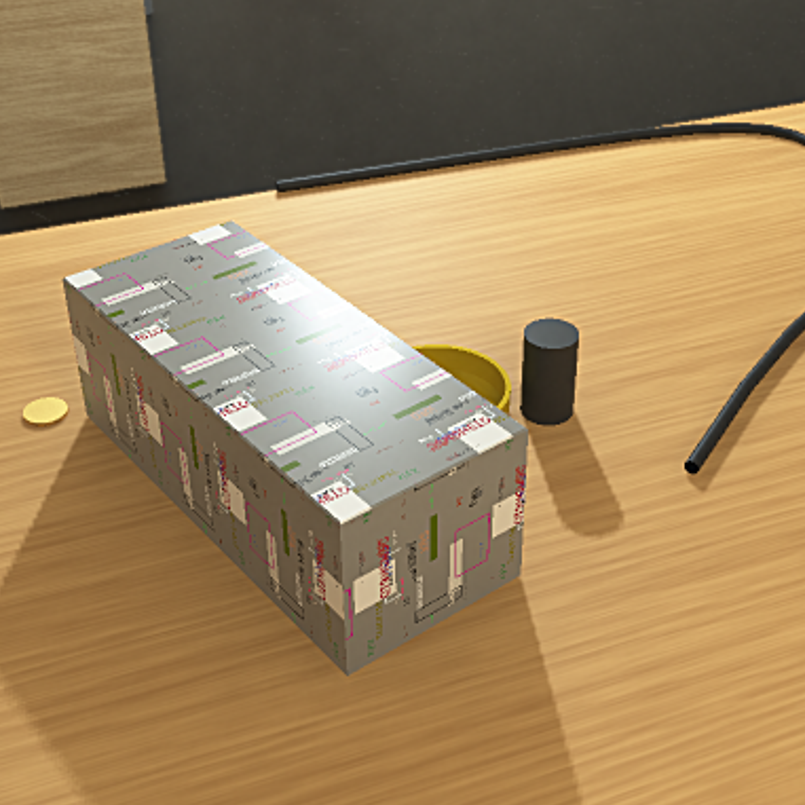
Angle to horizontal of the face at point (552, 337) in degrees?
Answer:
1°
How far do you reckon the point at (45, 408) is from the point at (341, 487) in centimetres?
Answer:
21.4 cm
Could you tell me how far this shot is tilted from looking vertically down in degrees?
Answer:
54°
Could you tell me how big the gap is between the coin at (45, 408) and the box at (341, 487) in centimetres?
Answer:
0.9 cm
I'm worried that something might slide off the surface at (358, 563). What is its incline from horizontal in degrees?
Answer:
90°
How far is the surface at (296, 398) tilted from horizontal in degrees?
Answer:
0°
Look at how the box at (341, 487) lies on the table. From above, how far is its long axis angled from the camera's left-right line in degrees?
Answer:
52°
